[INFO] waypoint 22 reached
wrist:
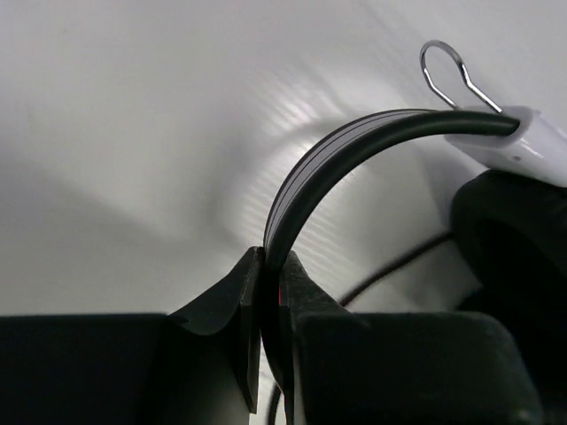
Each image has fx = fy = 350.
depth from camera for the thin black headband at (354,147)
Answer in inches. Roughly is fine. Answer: 4in.
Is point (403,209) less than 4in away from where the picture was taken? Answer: No.
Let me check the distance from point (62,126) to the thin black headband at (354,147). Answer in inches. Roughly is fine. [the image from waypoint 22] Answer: 5in.
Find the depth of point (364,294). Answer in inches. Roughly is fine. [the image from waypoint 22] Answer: 8in.
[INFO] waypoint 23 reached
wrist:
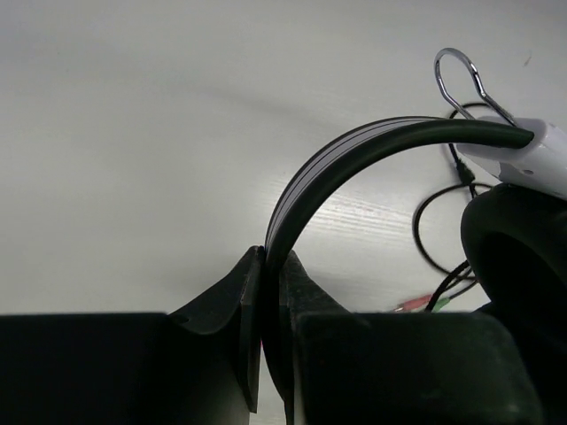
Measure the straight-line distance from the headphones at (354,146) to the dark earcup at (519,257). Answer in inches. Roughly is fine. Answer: 4in.
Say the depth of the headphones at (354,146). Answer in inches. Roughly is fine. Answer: 5in.
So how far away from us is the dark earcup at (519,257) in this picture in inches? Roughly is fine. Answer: 6in.
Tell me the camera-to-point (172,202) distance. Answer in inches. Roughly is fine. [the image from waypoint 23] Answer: 12in.
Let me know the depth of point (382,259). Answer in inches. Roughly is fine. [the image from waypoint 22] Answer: 8in.
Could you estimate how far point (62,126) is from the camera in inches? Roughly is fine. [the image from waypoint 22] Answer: 6in.
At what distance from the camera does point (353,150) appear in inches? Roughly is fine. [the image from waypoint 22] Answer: 4in.
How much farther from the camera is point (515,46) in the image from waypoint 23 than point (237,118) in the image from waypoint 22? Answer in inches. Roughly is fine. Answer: 10in.
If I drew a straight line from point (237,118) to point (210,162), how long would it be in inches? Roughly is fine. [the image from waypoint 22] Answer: 1in.
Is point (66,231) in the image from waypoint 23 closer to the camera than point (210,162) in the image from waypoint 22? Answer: No.
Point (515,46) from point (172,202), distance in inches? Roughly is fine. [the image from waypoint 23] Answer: 17in.
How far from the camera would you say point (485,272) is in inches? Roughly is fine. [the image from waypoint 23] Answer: 7in.
